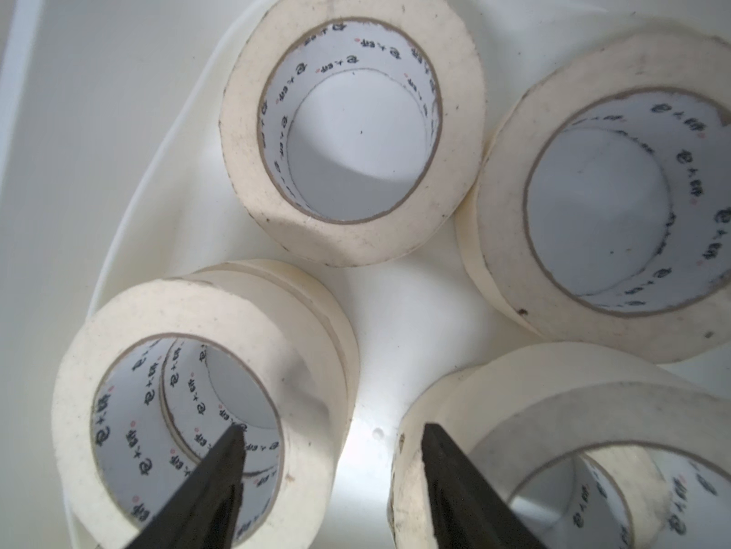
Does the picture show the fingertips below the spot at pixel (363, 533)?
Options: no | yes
no
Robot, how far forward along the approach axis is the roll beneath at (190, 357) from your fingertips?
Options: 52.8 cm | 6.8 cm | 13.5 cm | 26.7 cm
6.8 cm
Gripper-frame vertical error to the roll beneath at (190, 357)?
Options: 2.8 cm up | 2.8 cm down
2.8 cm down
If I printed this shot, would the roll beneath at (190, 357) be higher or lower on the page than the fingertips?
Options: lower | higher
higher
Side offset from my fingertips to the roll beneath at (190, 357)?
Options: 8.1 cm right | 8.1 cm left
8.1 cm left
